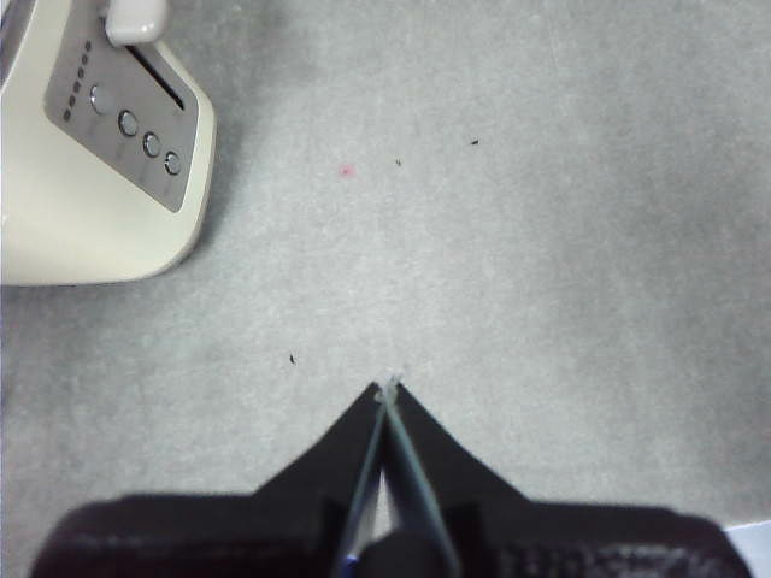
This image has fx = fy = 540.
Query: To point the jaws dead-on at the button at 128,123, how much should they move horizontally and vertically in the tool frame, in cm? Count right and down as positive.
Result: (-13.9, -4.9)
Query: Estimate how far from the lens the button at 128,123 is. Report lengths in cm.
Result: 28.5
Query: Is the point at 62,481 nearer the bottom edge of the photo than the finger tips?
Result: yes
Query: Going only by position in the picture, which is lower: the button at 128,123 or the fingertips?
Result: the fingertips
